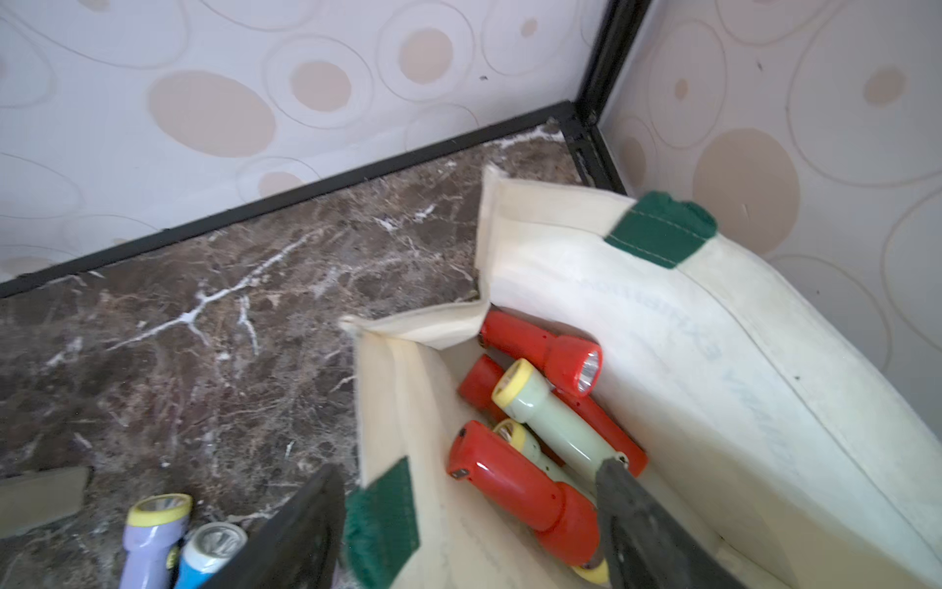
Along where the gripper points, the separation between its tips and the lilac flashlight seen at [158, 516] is 12.3 centimetres.
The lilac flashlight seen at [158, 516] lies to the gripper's left.
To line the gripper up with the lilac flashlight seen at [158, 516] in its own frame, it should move 29.2 centimetres to the left and 22.4 centimetres down.
